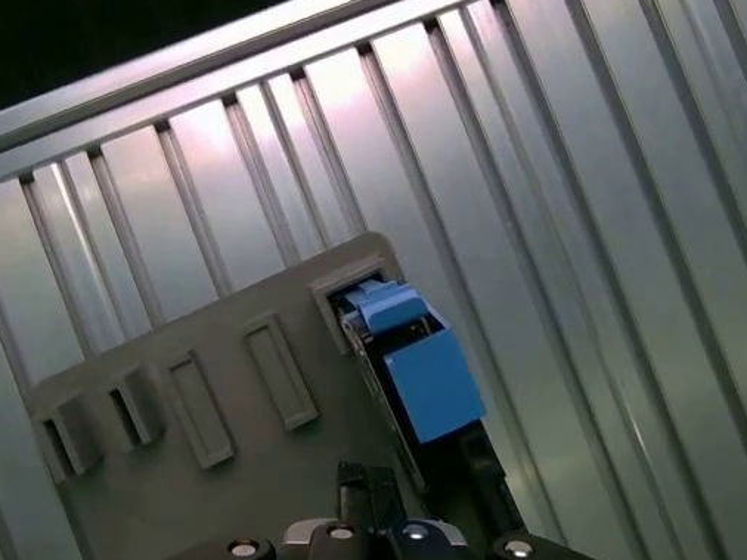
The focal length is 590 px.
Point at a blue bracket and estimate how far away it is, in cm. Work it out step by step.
Position in the image: (430, 371)
Edge pixels: (387, 370), (452, 330)
Size in the image = sqrt((452 - 387)^2 + (370 - 330)^2) = 76 px
Physical size ≈ 2.2 cm
Distance = focal length * physical size / size in the image = 590 * 2.2 / 76 = 17.1 cm
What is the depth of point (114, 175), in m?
0.315
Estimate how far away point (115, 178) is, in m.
0.315
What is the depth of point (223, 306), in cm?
30.8
